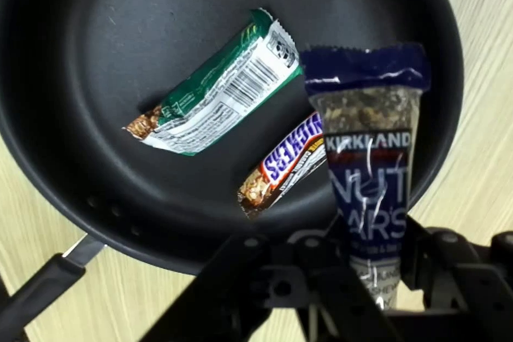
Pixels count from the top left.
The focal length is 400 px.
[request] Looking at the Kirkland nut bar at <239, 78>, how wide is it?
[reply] 4.4 centimeters
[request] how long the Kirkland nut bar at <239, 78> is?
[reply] 12.2 centimeters
